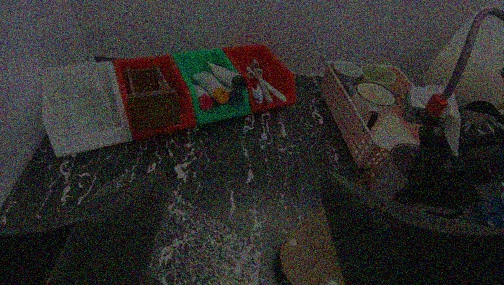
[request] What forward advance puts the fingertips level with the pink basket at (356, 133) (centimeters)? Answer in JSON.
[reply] {"answer_cm": 27.1}
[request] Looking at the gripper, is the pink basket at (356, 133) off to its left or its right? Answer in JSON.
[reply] {"answer": "right"}
